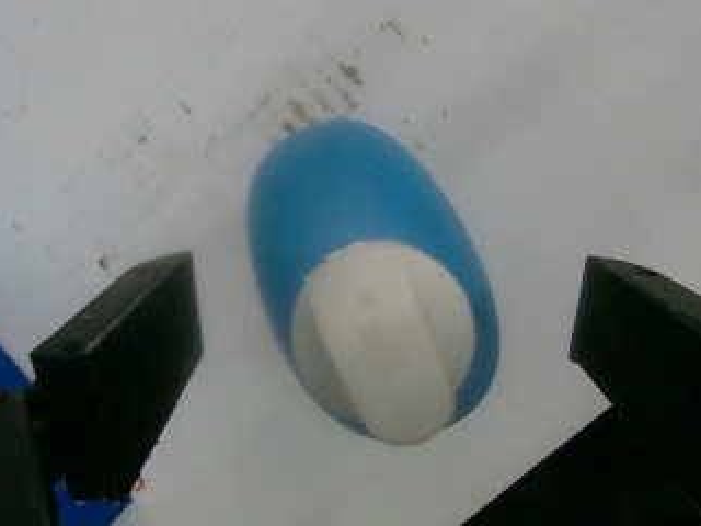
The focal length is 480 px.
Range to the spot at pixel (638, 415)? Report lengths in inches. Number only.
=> 3.3
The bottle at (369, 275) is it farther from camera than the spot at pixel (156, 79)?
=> no
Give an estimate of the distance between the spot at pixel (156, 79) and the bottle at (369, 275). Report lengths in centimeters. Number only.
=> 24.2
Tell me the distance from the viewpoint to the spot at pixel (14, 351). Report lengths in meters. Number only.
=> 0.283
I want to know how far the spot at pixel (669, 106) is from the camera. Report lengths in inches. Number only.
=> 10.2
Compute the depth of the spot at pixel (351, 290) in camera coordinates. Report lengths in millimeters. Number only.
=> 80
